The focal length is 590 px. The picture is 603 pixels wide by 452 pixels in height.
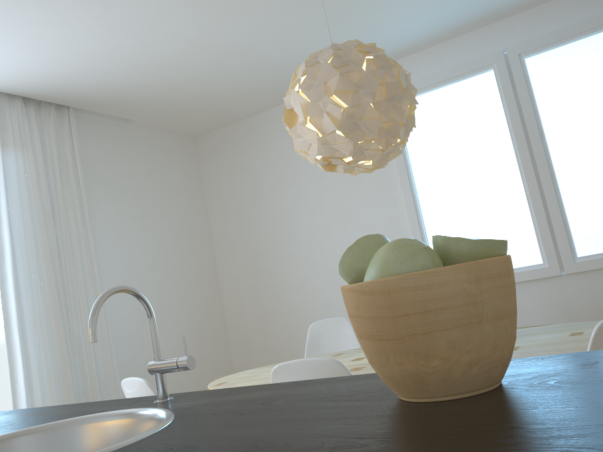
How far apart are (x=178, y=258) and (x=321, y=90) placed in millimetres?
2794

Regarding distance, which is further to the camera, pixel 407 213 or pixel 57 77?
pixel 407 213

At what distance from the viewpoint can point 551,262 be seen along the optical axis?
154 inches

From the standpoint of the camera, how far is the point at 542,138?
156 inches

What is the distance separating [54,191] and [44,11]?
1398 mm

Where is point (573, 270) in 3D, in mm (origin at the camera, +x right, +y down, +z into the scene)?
(1752, 286, 3848)

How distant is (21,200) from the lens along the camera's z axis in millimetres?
3680

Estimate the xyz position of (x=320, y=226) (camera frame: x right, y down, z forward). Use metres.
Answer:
(0.16, 0.00, 4.82)

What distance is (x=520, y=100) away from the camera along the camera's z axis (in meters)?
4.00

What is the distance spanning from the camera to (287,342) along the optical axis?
16.3 feet

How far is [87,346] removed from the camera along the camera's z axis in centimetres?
387

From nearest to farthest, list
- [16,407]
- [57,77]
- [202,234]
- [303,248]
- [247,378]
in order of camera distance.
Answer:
1. [247,378]
2. [16,407]
3. [57,77]
4. [303,248]
5. [202,234]

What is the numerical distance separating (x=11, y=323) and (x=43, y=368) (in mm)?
332

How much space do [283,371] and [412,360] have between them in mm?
1230

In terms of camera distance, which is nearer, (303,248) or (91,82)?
(91,82)

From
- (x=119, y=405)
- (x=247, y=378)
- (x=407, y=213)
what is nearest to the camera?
(x=119, y=405)

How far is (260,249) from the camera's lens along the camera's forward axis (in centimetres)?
512

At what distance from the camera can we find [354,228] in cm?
467

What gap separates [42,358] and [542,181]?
337cm

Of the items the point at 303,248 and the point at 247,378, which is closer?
the point at 247,378

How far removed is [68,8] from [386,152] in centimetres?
175

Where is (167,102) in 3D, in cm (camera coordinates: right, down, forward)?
(-103, -95, 444)

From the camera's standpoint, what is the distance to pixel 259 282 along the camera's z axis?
5124mm
